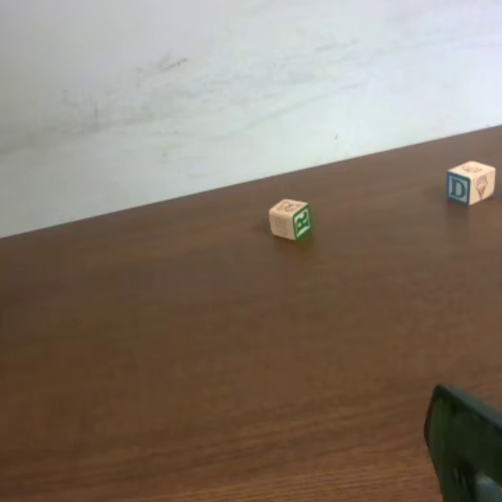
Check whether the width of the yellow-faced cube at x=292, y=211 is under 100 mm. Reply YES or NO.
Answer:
YES
